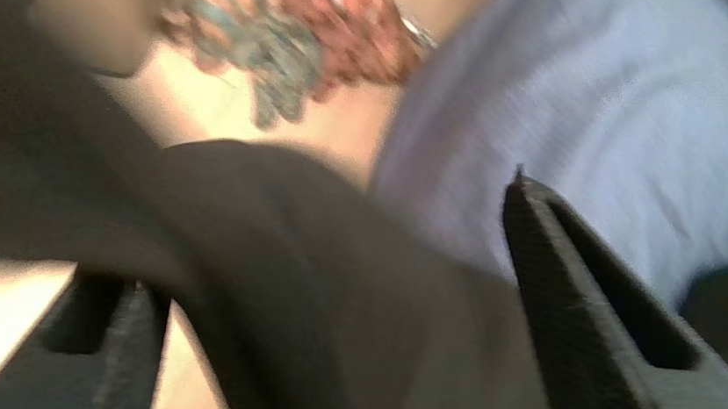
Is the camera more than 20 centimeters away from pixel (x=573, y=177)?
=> yes
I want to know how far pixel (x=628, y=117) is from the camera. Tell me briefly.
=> 48.2 centimeters, roughly.
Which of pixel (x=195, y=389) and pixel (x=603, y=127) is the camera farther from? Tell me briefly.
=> Pixel (x=195, y=389), by depth.
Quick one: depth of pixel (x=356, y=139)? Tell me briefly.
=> About 115.5 centimeters.
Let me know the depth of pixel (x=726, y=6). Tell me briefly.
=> Somewhere near 61.2 centimeters.
